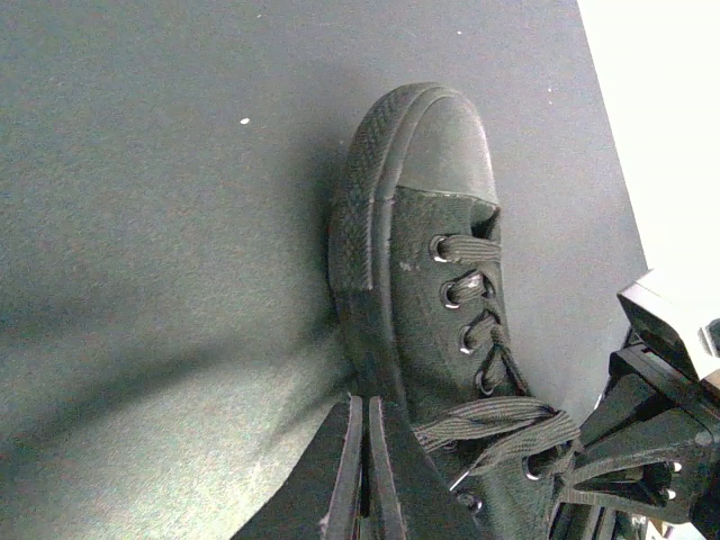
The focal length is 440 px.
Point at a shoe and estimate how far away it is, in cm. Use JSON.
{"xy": [413, 258], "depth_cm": 14.9}
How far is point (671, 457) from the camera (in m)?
0.207
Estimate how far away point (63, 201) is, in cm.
11.0
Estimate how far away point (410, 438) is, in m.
0.073
